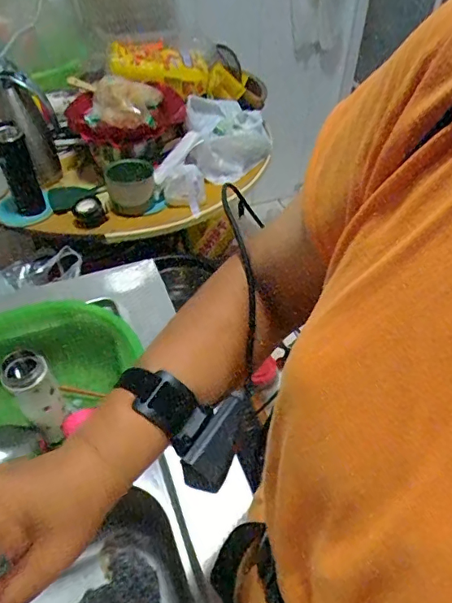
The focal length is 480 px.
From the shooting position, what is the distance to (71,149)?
1.054 metres

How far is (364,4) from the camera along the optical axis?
1.475m

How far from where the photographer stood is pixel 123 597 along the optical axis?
0.673 m

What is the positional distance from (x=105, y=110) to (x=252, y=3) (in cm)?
67.1

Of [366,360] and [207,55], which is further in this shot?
[207,55]

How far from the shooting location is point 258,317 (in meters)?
0.390

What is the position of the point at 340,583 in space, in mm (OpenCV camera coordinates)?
(60, 148, 253)

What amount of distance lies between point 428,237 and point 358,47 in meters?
1.583

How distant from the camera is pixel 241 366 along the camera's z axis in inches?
15.29

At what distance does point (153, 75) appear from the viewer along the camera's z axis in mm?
1016

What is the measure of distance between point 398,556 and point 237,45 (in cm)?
140.7

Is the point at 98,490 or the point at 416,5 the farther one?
the point at 416,5

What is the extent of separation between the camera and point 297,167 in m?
1.755

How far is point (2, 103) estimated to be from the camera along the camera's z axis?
83.7 cm

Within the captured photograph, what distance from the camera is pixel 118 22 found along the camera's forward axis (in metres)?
1.055

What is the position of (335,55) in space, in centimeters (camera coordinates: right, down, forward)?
(34.8, -78.3, 154.0)

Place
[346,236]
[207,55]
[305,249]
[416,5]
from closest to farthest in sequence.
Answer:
[346,236], [305,249], [207,55], [416,5]

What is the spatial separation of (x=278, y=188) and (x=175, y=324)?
146.9 cm

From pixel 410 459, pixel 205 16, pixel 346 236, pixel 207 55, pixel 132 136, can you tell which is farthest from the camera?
pixel 205 16

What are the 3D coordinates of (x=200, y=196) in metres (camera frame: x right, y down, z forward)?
(-0.053, -0.218, 1.004)

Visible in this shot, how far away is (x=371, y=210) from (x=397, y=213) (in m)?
0.020

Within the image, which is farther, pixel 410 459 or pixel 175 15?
pixel 175 15

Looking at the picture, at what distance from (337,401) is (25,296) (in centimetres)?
76.1
